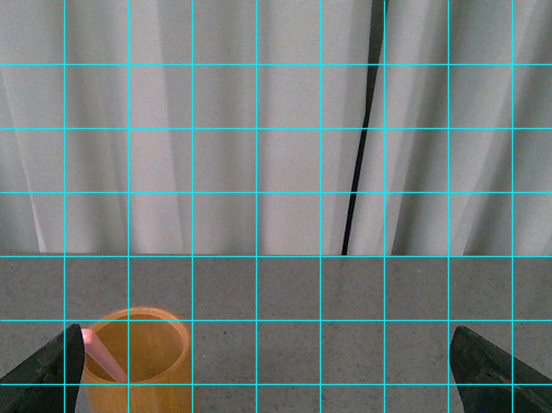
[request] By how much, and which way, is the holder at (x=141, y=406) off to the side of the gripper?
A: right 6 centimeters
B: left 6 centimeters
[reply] B
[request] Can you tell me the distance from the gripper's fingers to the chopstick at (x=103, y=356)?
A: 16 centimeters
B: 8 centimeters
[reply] A
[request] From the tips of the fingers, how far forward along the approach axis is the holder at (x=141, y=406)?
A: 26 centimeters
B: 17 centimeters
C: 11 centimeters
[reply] C
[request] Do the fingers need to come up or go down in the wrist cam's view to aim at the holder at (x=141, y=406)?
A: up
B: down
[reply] B
